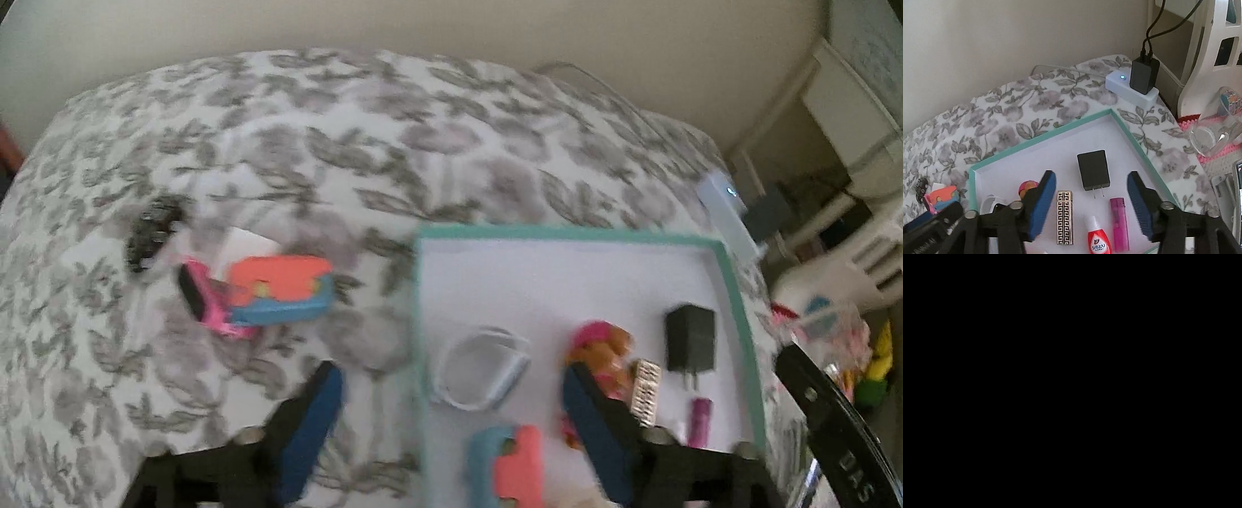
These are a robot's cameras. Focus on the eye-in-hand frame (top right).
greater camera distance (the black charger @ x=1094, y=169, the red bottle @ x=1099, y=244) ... the black charger
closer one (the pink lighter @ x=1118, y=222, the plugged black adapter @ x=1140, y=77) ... the pink lighter
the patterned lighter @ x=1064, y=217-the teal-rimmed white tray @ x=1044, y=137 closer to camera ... the patterned lighter
